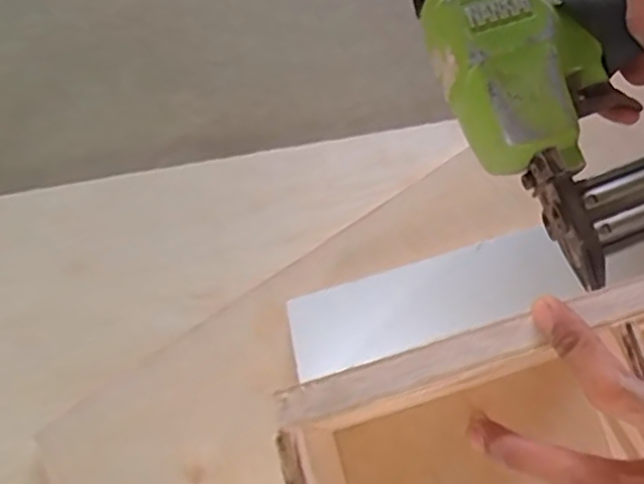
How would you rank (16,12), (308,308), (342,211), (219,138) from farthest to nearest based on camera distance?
(16,12) > (219,138) > (342,211) > (308,308)

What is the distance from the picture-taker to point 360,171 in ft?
1.37

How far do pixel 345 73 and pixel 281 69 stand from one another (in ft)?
0.15

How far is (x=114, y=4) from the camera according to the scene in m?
0.49

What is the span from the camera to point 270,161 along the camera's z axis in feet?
1.41

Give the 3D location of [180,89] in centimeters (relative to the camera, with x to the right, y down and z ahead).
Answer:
(-9.6, -11.0, 47.1)

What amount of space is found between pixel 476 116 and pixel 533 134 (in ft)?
0.10

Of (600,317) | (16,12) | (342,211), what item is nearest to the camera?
(600,317)

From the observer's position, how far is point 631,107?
0.30m

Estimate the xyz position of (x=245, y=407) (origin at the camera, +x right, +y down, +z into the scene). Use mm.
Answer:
(-37, 86, 381)

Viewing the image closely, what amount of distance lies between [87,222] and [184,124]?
0.285 feet

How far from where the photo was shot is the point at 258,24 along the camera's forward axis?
0.48 m

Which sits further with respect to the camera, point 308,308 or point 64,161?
point 64,161

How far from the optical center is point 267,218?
0.42 meters

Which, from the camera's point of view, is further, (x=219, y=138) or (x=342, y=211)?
(x=219, y=138)

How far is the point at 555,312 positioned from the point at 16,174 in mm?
354

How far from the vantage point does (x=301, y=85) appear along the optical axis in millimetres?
461

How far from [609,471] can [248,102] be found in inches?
12.73

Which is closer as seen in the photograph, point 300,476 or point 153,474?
point 300,476

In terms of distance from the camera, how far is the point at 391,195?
0.40 metres

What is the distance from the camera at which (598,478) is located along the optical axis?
0.25 m

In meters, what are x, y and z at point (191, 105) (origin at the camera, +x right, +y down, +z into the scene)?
(-0.087, -0.097, 0.465)

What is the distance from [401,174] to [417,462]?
0.549ft
